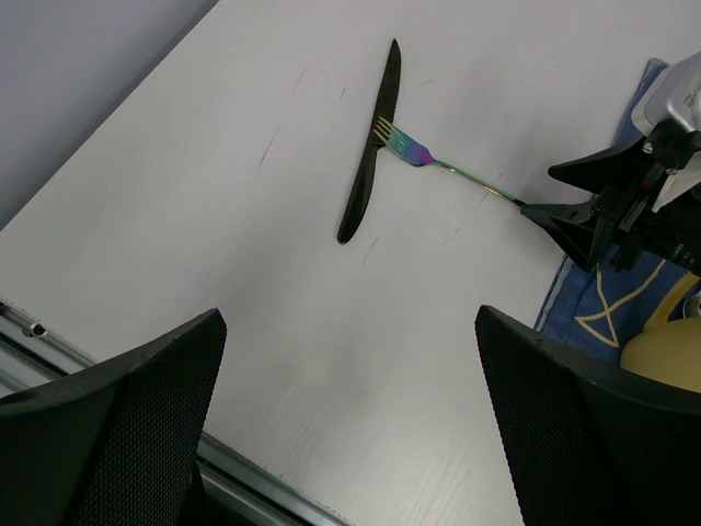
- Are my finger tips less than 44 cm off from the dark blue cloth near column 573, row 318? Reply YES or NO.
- YES.
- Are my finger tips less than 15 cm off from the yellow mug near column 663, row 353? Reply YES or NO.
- NO.
